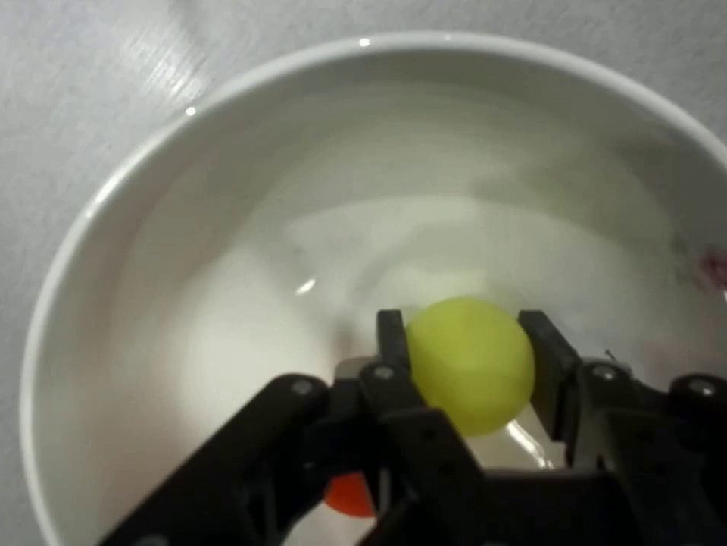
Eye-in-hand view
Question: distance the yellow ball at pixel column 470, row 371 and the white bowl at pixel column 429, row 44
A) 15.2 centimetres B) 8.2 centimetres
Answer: B) 8.2 centimetres

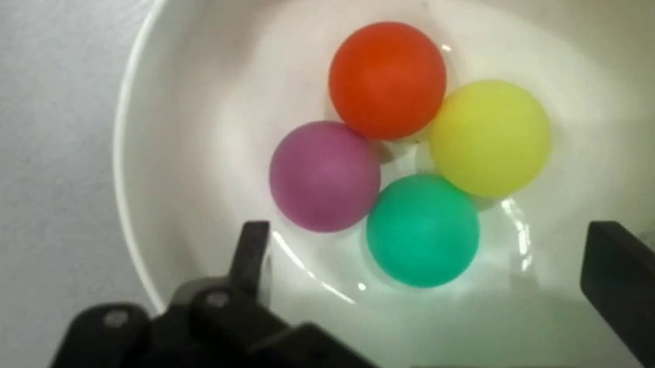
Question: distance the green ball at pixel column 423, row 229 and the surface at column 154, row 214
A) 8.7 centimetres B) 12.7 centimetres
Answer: A) 8.7 centimetres

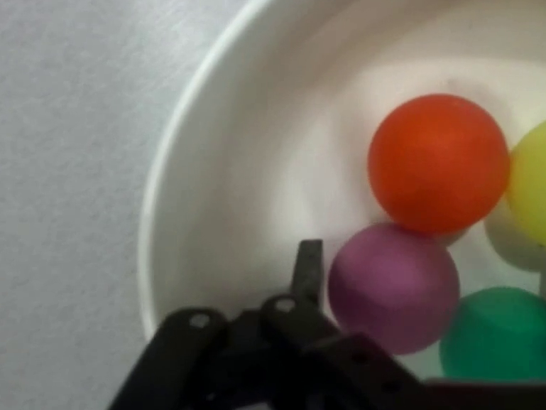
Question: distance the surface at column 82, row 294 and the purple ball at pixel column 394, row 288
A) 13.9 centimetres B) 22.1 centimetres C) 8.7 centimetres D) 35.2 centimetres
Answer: A) 13.9 centimetres

